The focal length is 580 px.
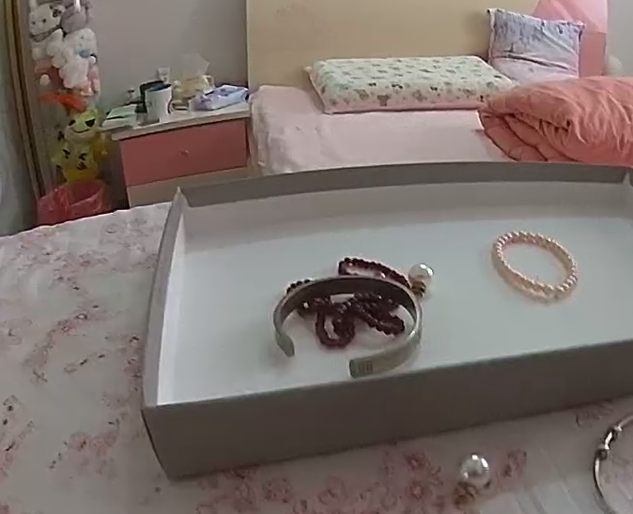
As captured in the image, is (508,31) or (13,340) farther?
(508,31)

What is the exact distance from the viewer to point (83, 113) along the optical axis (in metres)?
1.98

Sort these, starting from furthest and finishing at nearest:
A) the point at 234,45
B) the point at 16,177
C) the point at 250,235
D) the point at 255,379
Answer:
the point at 234,45 → the point at 16,177 → the point at 250,235 → the point at 255,379

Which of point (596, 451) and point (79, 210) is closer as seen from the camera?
point (596, 451)

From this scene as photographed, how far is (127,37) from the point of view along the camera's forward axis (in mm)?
2071

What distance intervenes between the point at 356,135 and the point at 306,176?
4.200ft

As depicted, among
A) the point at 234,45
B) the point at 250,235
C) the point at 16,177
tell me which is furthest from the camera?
the point at 234,45

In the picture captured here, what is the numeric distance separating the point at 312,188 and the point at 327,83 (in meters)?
1.59

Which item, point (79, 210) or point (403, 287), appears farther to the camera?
point (79, 210)

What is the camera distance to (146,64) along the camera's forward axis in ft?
7.00

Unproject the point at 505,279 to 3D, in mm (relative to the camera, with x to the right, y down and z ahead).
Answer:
(104, 11, 309)

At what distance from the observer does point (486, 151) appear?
1.51m

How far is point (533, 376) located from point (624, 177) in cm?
27.6

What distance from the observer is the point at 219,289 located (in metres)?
0.31

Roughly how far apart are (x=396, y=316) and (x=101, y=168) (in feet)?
6.52

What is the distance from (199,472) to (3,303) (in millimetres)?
217

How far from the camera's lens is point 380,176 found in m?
0.38

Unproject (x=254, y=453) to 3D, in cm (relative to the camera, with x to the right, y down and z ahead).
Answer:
(-2.4, 6.8, 19.6)

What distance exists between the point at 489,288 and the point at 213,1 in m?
2.11

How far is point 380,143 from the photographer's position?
5.111 feet

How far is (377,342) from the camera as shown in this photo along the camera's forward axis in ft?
0.86

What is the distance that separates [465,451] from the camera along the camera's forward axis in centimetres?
20.0

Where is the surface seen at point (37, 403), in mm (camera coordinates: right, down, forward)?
(-135, 59, 245)
